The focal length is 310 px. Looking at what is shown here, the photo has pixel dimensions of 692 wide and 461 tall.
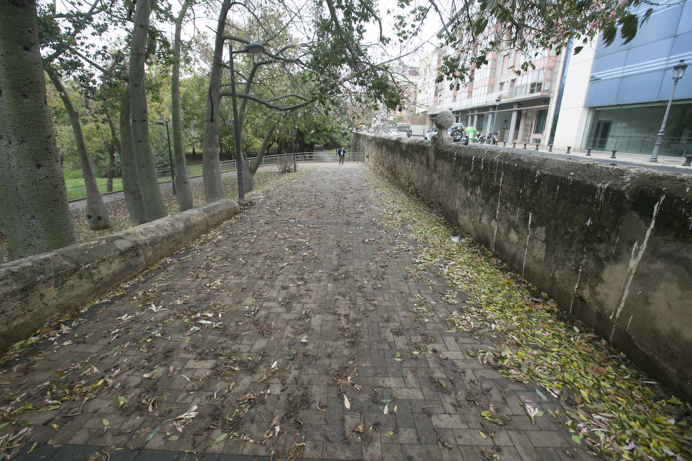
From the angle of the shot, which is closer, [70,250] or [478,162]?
[70,250]

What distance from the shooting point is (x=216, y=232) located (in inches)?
275

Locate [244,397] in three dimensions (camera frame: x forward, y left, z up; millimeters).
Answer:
(2557, 825, -1362)

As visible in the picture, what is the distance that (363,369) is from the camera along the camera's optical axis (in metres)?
2.91

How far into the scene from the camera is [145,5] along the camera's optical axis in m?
7.07

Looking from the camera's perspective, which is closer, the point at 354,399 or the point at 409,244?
the point at 354,399

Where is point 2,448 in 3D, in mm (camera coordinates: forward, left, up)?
(2074, 2264, -1440)

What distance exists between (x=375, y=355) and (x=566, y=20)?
620cm

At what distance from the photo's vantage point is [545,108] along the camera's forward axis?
99.2ft

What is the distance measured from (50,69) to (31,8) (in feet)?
18.7

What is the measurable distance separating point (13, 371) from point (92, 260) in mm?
1476

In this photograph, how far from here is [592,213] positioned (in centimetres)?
335

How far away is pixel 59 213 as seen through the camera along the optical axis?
444cm

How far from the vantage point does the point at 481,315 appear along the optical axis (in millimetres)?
3752

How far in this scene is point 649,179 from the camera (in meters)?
2.84

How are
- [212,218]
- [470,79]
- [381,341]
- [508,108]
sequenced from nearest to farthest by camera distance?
1. [381,341]
2. [470,79]
3. [212,218]
4. [508,108]

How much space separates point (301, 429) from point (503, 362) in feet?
6.34

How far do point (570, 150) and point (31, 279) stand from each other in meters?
28.9

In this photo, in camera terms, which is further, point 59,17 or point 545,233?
point 59,17

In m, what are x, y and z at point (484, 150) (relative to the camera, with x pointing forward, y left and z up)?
(5.97, -2.62, 1.52)

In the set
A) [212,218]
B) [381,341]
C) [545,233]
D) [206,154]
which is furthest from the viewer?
[206,154]

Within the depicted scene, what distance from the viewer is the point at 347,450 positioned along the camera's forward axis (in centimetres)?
217

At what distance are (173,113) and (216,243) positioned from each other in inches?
317
